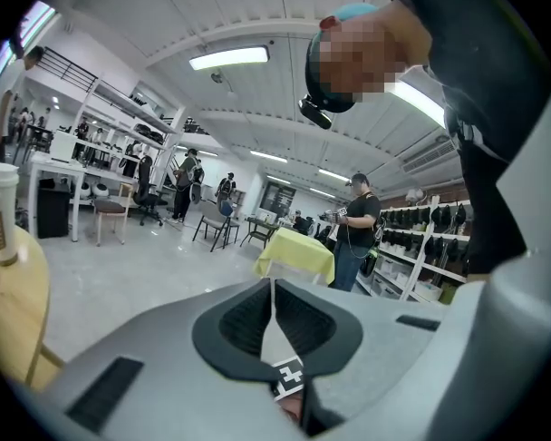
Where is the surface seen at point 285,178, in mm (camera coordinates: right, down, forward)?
(331, -1454, 4542)

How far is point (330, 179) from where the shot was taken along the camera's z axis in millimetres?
4172

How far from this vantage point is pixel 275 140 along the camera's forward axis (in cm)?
339.7

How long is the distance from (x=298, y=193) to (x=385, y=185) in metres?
2.78

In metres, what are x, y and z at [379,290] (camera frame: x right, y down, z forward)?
(1.808, 1.249, 1.922)

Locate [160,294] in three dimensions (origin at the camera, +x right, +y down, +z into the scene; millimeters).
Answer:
(-930, 621, 843)

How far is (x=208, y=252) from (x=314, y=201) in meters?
3.74

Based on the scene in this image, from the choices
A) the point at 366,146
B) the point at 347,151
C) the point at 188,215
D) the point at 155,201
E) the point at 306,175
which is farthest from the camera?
the point at 306,175

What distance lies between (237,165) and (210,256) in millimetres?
3520

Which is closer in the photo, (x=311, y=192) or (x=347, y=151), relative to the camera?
(x=347, y=151)

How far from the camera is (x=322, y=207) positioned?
4610 millimetres

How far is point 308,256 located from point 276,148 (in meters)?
3.67

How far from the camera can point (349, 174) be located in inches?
154.26

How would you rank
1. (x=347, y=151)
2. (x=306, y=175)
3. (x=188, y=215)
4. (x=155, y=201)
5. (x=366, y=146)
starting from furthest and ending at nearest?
(x=306, y=175) → (x=188, y=215) → (x=347, y=151) → (x=366, y=146) → (x=155, y=201)

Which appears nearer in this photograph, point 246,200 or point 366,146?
point 366,146

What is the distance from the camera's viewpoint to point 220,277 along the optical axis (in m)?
1.49

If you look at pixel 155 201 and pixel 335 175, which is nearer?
pixel 155 201

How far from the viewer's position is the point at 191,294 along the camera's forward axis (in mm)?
1031

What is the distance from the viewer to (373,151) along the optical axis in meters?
2.21

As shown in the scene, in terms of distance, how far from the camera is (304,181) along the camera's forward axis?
14.566ft

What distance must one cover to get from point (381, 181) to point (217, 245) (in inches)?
174.96

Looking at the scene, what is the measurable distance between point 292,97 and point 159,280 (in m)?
3.04

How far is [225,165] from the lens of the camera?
444.3 centimetres
